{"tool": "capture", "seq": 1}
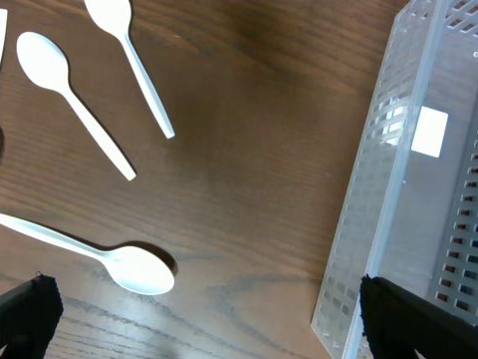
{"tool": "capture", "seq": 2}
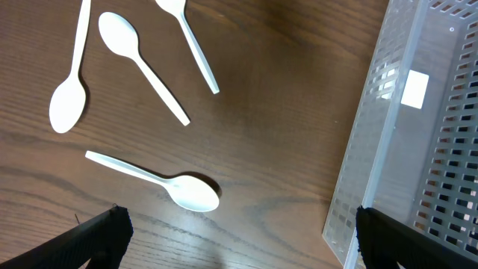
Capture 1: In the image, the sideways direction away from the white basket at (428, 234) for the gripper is left.
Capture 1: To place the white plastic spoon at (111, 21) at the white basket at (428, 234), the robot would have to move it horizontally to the right in the image.
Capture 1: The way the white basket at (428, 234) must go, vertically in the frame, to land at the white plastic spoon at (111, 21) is up.
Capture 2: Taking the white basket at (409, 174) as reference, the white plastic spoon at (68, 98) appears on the left side in the photo.
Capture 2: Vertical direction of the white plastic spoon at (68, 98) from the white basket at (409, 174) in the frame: up
